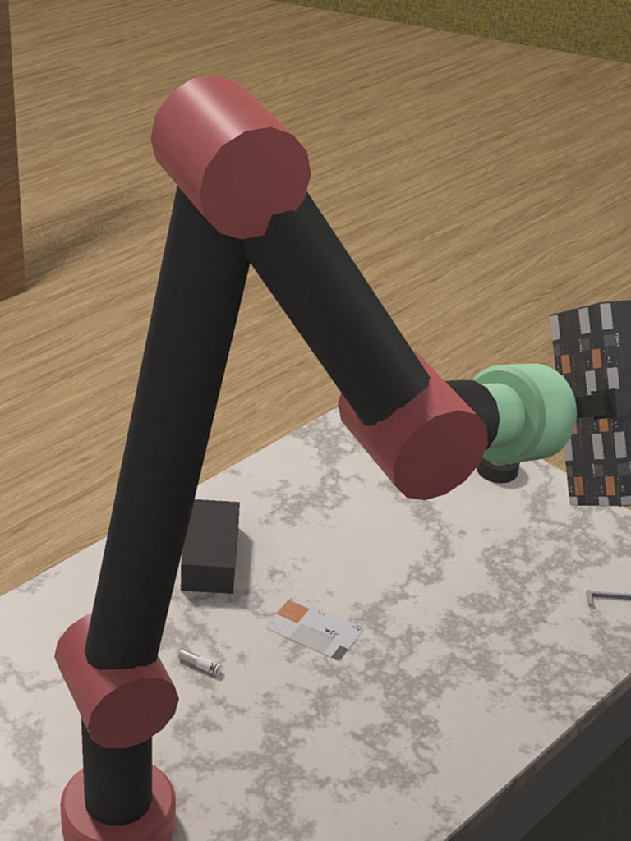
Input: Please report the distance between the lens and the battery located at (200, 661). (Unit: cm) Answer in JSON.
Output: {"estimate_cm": 138}
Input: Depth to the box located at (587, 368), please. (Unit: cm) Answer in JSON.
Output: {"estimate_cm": 119}
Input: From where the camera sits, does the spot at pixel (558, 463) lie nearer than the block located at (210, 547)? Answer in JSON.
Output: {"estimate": false}
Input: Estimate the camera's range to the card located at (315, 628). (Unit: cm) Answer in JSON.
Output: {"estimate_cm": 144}
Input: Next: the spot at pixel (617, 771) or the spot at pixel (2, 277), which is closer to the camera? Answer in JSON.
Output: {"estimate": "spot at pixel (617, 771)"}
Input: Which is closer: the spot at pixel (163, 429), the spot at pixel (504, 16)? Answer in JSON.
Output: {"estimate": "spot at pixel (163, 429)"}
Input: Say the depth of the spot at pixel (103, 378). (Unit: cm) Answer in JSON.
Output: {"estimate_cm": 302}
